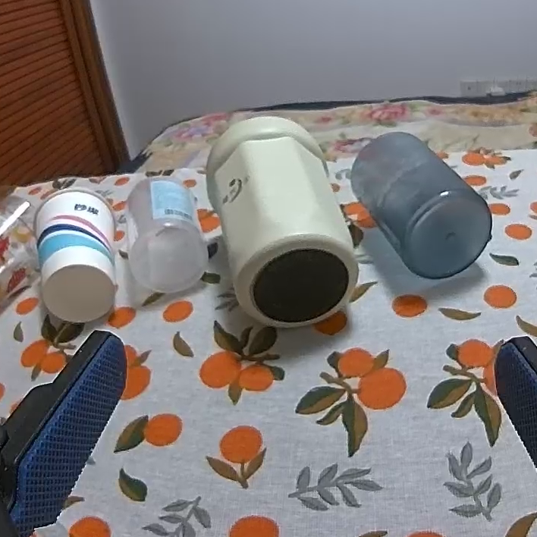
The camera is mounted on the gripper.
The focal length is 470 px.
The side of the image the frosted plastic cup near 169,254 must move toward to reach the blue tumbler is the right.
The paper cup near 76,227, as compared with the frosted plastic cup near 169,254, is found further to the left in the image.
